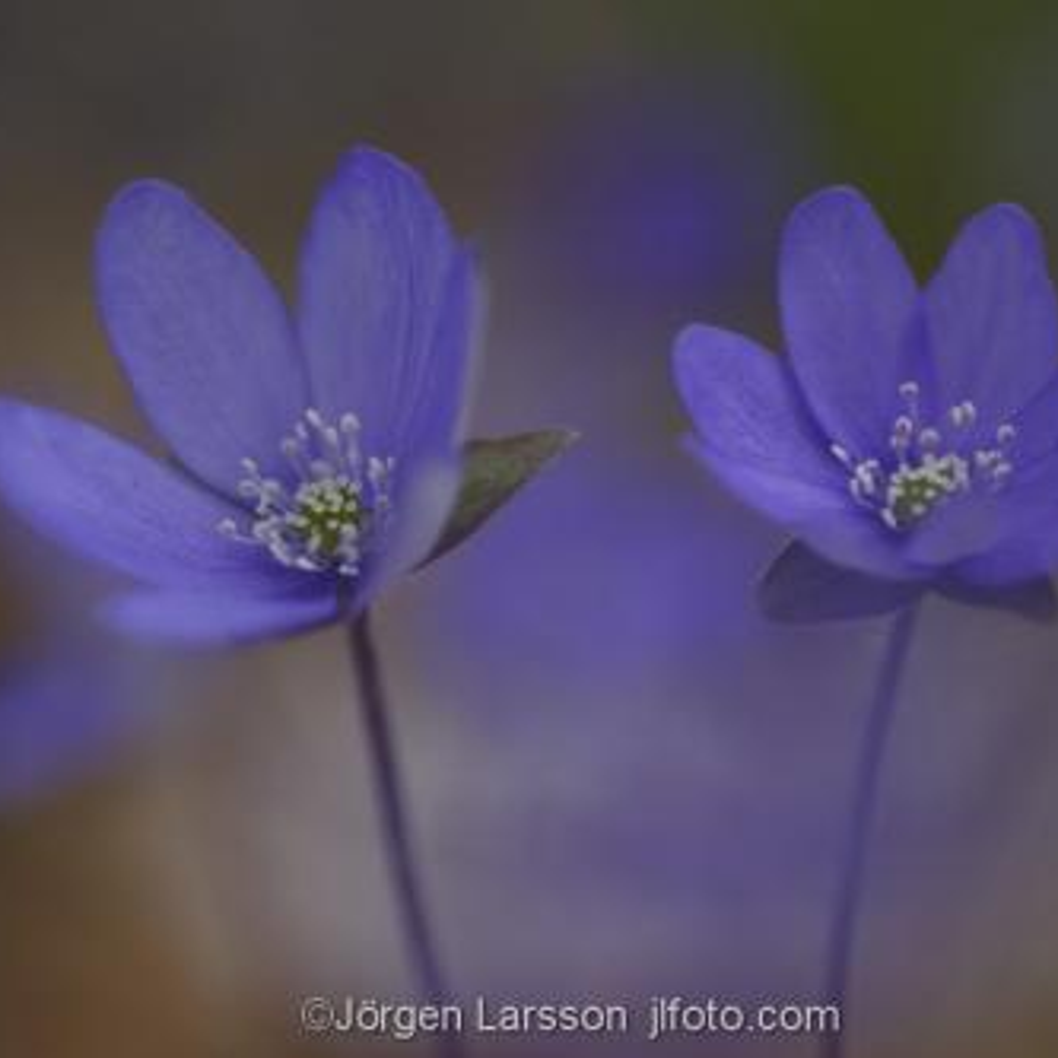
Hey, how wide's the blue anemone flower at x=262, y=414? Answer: 0.026 m
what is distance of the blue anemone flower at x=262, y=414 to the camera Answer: 0.158 m
